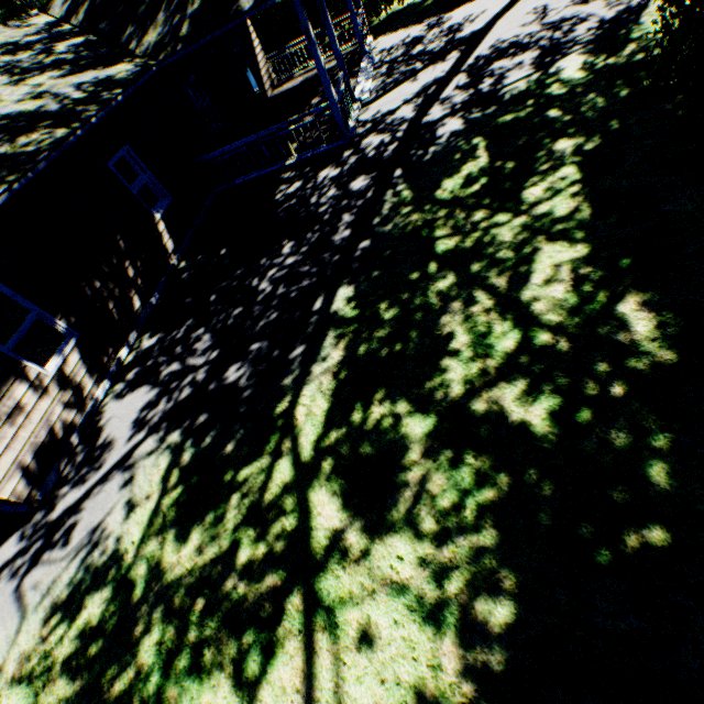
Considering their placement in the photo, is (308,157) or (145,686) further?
(308,157)

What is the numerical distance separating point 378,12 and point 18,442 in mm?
22478

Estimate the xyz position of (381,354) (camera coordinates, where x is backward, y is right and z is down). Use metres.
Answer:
(-5.46, 0.45, 0.04)

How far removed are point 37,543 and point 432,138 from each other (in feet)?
38.0

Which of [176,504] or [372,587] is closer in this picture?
[372,587]

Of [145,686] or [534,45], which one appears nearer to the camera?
[145,686]

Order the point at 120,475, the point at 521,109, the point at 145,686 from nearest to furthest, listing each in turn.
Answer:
the point at 145,686
the point at 120,475
the point at 521,109

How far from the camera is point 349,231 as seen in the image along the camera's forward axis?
7781mm

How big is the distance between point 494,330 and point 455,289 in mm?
1043

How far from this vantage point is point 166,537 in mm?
5000

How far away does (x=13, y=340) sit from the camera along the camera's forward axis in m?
6.25

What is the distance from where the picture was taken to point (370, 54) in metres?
15.0

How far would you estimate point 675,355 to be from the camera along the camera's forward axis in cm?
392

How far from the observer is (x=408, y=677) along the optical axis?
321 cm

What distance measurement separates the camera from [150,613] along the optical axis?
4449mm

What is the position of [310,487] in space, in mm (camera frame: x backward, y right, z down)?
(-4621, -542, 1783)

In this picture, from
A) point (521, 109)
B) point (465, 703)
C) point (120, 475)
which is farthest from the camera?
point (521, 109)

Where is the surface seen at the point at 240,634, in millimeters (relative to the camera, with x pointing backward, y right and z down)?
(-3928, -1246, 3148)

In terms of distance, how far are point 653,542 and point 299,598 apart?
11.5 ft

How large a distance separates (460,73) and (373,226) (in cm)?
688

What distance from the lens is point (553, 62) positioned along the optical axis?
8766mm

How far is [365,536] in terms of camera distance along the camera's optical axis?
403cm

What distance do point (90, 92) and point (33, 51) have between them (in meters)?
4.43
